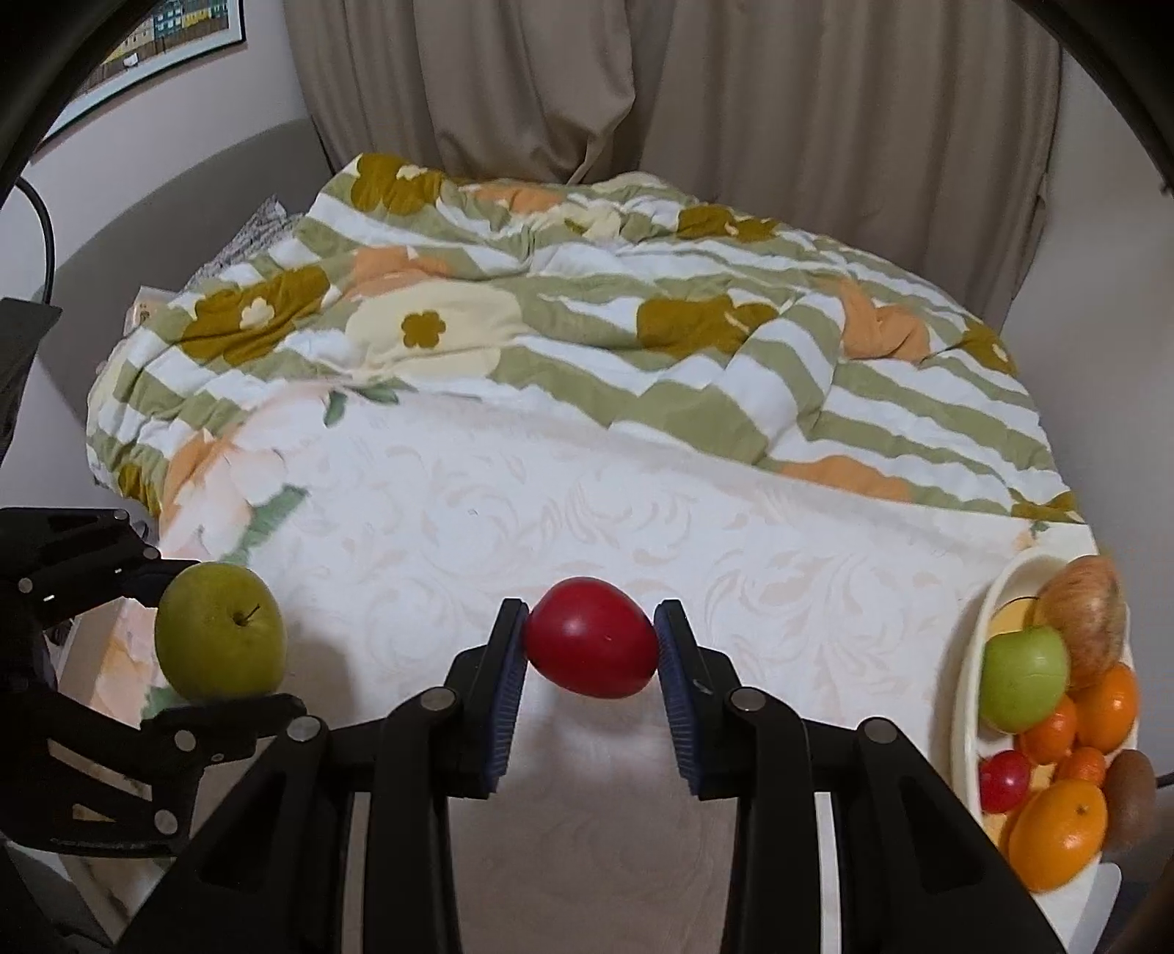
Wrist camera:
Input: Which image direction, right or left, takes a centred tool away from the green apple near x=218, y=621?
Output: Right.
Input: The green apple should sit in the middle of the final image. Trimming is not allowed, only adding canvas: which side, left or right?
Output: Left.
